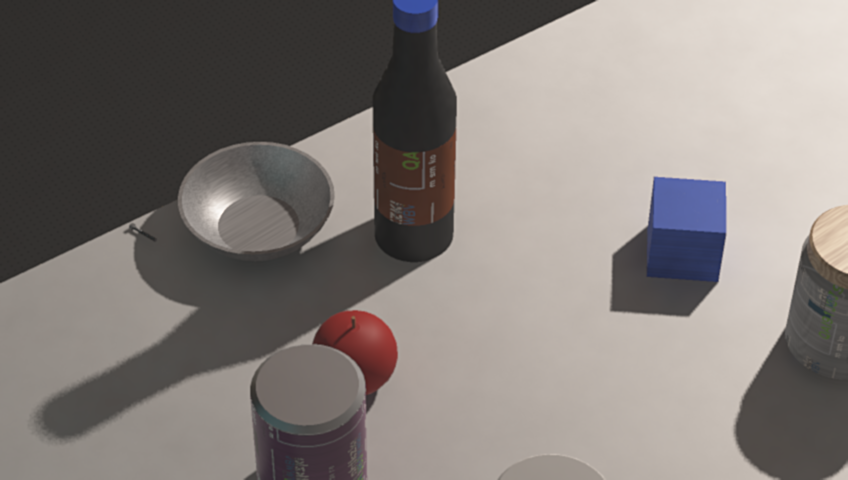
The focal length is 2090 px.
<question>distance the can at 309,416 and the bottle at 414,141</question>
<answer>approx. 0.8 ft</answer>
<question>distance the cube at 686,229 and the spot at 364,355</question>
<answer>approx. 0.8 ft</answer>
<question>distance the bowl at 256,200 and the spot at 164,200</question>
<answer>approx. 3.3 ft</answer>
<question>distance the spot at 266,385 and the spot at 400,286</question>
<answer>approx. 0.8 ft</answer>
